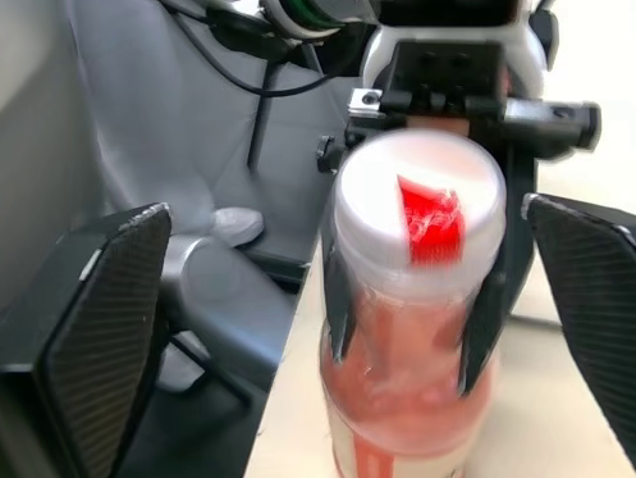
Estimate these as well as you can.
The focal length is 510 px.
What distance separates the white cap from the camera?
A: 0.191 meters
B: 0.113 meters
B: 0.113 meters
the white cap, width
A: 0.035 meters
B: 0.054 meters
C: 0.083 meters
A: 0.035 meters
